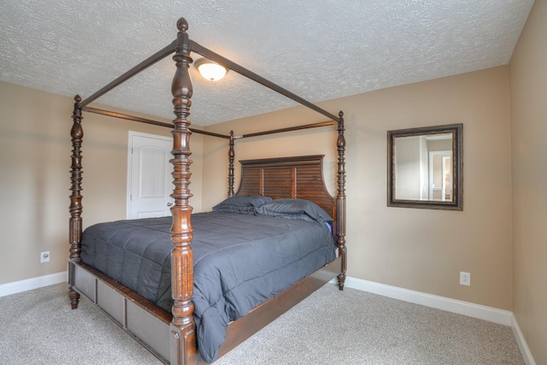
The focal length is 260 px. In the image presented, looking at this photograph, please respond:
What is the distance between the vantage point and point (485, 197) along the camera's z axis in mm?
2410

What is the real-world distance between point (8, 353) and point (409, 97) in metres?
4.16

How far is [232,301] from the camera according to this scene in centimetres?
156

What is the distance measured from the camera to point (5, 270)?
2873mm

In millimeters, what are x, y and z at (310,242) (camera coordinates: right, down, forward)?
(364, 586, 2506)

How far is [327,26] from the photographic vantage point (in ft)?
5.97

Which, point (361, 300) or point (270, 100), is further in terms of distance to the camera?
point (270, 100)

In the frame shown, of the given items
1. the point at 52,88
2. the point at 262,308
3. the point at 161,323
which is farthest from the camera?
the point at 52,88

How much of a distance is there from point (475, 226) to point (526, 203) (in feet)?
2.21

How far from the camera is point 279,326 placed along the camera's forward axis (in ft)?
7.37

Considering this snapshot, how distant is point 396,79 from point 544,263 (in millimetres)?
2018

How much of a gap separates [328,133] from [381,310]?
2136 mm

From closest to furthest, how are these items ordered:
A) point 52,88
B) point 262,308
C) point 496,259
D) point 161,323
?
point 161,323
point 262,308
point 496,259
point 52,88

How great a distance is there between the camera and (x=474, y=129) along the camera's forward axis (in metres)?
2.47

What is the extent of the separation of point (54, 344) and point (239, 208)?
88.1 inches

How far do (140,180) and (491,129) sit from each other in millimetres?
4481

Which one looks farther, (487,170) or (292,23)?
(487,170)

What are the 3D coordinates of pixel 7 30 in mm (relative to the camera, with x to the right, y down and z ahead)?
(-1957, -1118, 1880)

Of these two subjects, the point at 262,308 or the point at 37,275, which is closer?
the point at 262,308

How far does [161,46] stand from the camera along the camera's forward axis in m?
2.09

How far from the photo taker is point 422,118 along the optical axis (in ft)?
9.00

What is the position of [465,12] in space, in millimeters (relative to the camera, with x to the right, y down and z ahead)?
(1254, -1111, 1671)

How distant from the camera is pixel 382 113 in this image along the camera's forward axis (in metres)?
3.00
